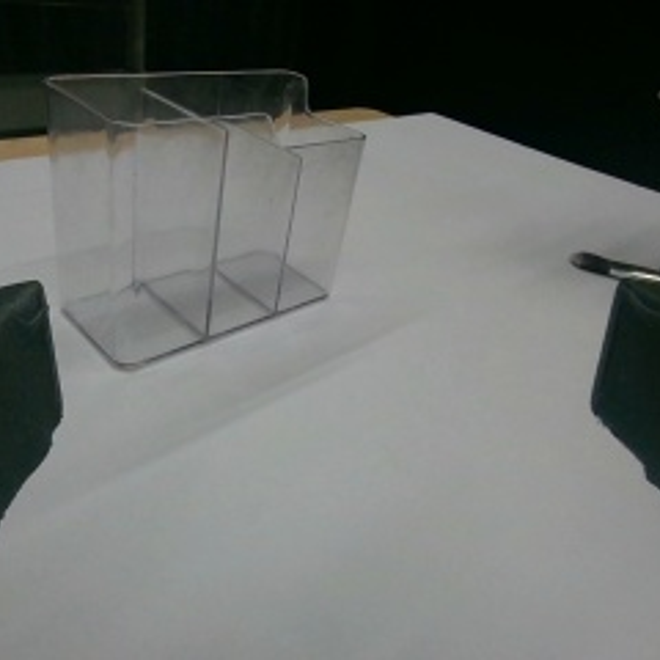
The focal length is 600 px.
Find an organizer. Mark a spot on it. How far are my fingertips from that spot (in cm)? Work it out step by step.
Where the fingertips would meet: at (312, 304), depth ≈ 10.8 cm
Organizer: at (202, 171), depth ≈ 22.1 cm
Forward = object depth - fingertip depth = 22.1 - 10.8 = 11.3 cm
Right of the fingertips ≈ -3.6 cm
Down from the fingertips ≈ -5.4 cm
Distance = sqrt(forward^2 + right^2 + down^2) = sqrt(11.3^2 + (-3.6)^2 + (-5.4)^2) = 13.0 cm
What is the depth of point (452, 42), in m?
1.237
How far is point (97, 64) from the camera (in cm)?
208.1
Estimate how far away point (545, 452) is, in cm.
24.3
